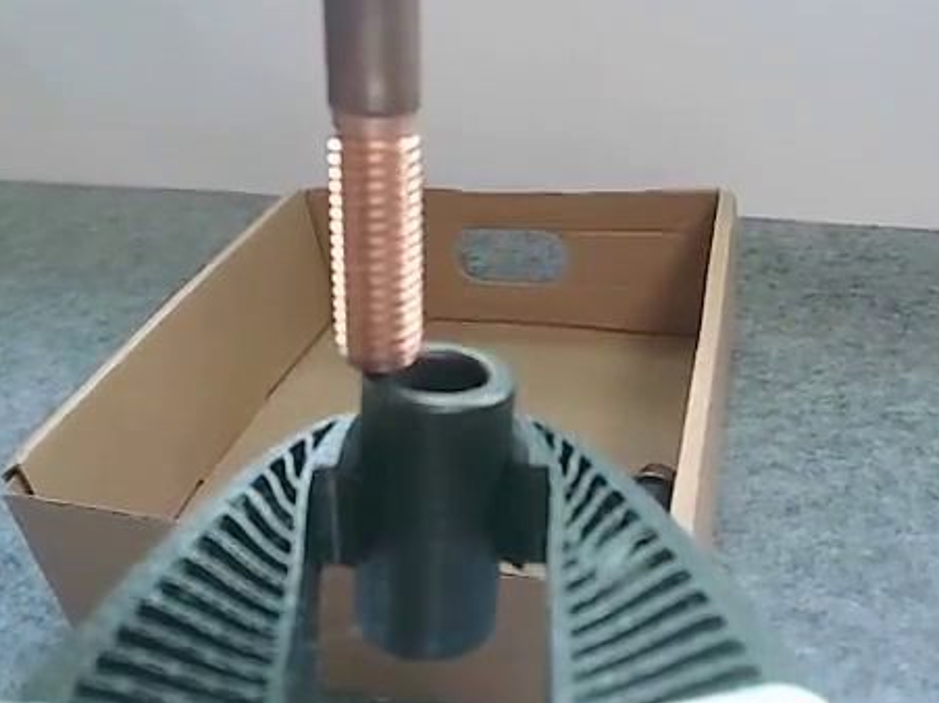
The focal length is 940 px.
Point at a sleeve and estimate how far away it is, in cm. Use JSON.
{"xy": [429, 525], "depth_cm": 11.5}
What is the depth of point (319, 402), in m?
0.38
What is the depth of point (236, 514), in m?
0.10
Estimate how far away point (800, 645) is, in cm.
26.1
